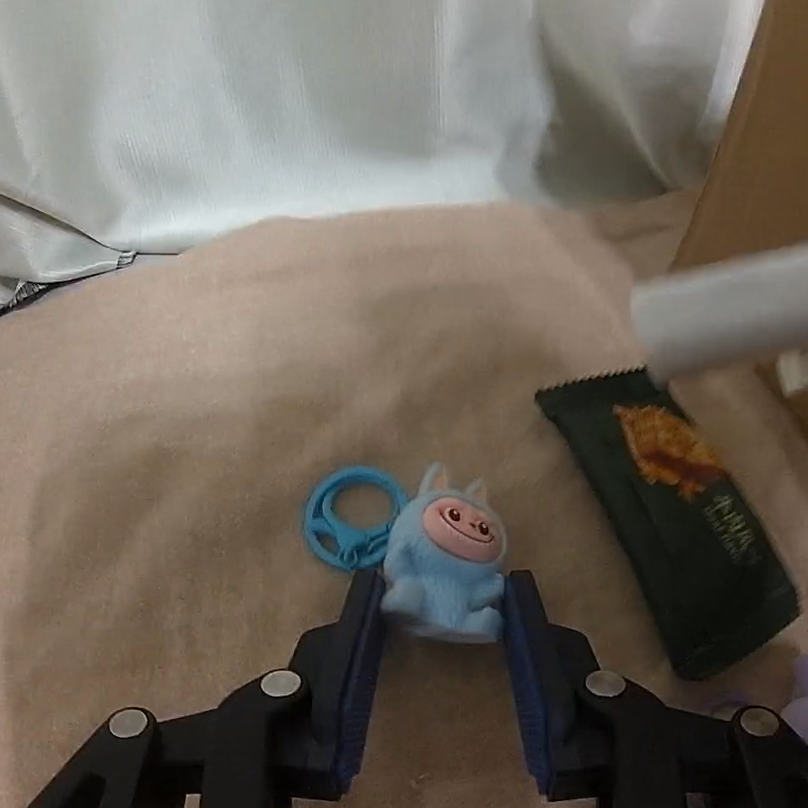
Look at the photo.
Q1. the blue toy at pixel <444, 546> how wide
(in millimeters) A rough figure will do.
A1. Just about 27 millimeters.

Q2. Give an estimate of the distance between the blue toy at pixel <444, 546> and the beige cloth at pixel <28, 528>. (in millimeters) A rough figure will do.
A2. I get 135 millimeters.

Q3. Checking: how far is the beige cloth from my camera right now in millimeters? A rough figure will do.
A3. 127 millimeters or so.

